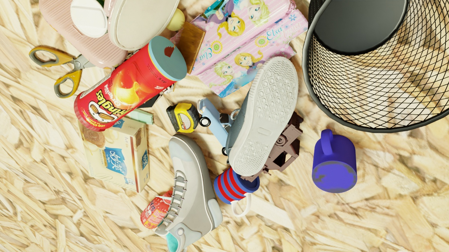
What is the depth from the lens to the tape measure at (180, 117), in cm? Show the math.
Edge pixels: (168, 116), (199, 116)
Real size parallel to the image plane: about 6.7 cm
Size in pixels = 199 - 168 = 31 px
Focal length: about 320 px
Distance = focal length * real size / size in pixels = 320 * 6.7 / 31 = 69.2 cm
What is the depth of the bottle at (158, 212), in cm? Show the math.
Edge pixels: (172, 191), (143, 225)
Real size parallel to the image plane: about 12.3 cm
Size in pixels = sqrt((172 - 143)^2 + (225 - 191)^2) = 45 px
Distance = focal length * real size / size in pixels = 320 * 12.3 / 45 = 87.5 cm
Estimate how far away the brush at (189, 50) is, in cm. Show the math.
Edge pixels: (203, 30), (187, 73)
Real size parallel to the image plane: about 8.2 cm
Size in pixels = sqrt((203 - 187)^2 + (73 - 30)^2) = 46 px
Distance = focal length * real size / size in pixels = 320 * 8.2 / 46 = 57.0 cm
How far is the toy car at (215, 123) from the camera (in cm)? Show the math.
Edge pixels: (200, 99), (227, 155)
Real size parallel to the image plane: about 12.8 cm
Size in pixels = sqrt((227 - 200)^2 + (155 - 99)^2) = 62 px
Distance = focal length * real size / size in pixels = 320 * 12.8 / 62 = 66.1 cm
